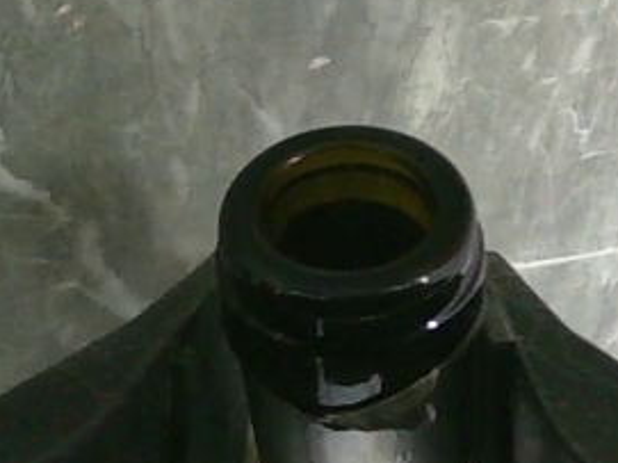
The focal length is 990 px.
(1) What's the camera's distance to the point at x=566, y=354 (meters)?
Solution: 0.097 metres
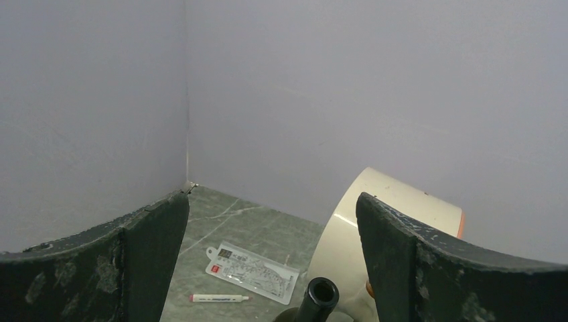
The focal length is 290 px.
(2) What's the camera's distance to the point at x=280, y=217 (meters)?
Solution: 0.721 metres
